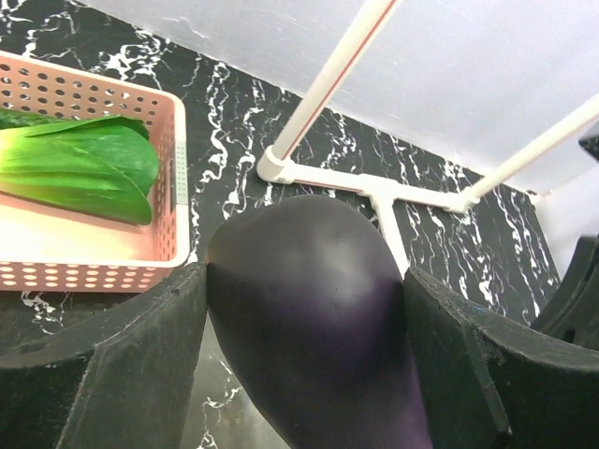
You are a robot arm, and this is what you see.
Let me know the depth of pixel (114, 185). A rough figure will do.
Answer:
About 15 inches.
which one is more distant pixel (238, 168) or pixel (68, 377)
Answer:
Pixel (238, 168) is deeper.
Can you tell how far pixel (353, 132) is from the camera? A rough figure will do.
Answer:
Maybe 28 inches.
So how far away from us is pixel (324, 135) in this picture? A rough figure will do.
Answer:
Close to 26 inches.
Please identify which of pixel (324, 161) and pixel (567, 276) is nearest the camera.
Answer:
Pixel (567, 276), I think.
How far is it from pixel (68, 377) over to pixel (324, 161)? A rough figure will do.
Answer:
Best guess: 23 inches.
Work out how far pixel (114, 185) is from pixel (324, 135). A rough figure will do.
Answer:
15 inches or so.
